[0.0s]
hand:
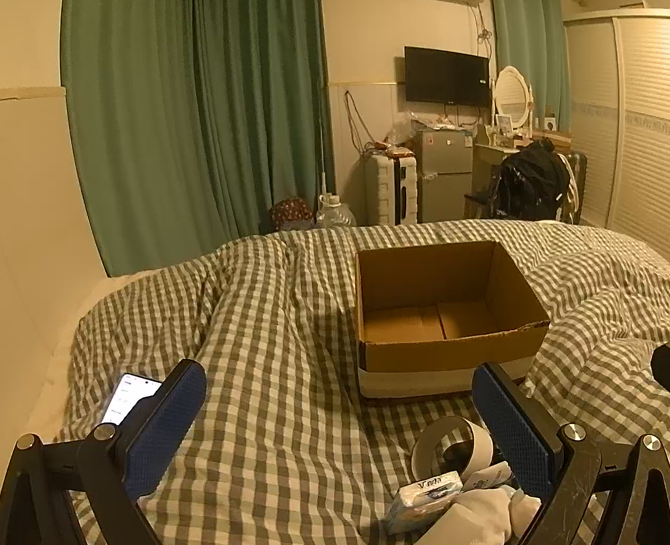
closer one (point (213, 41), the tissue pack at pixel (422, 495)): The tissue pack at pixel (422, 495)
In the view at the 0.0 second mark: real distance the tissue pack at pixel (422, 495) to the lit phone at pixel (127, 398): 33.6 cm
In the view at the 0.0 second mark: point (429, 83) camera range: 208.7 cm
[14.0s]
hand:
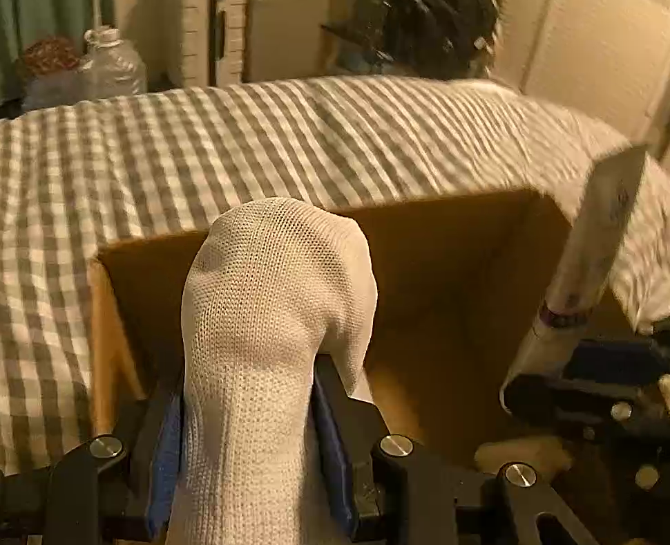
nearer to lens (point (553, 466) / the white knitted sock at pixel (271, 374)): The white knitted sock at pixel (271, 374)
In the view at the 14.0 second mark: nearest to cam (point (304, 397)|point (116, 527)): Point (116, 527)
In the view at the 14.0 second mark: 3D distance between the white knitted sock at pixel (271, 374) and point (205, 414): 1.7 cm
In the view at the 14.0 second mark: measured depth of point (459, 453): 22.5 cm
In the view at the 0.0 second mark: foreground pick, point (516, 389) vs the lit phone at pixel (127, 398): Point (516, 389)
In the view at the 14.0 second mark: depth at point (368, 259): 13.0 cm
